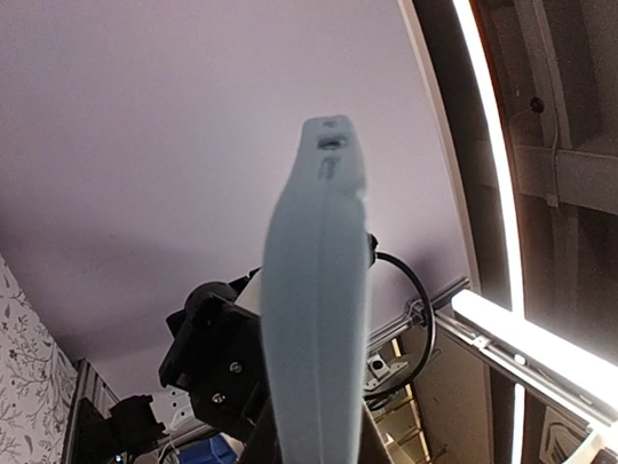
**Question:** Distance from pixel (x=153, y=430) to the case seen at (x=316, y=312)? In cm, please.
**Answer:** roughly 58.3 cm

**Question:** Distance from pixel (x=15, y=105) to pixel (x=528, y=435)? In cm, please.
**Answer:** roughly 413.4 cm

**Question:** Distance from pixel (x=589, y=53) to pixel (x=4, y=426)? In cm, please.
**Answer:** roughly 300.9 cm

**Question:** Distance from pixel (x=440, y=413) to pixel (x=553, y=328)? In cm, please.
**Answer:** roughly 255.2 cm

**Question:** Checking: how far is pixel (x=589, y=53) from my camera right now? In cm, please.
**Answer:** roughly 187.7 cm

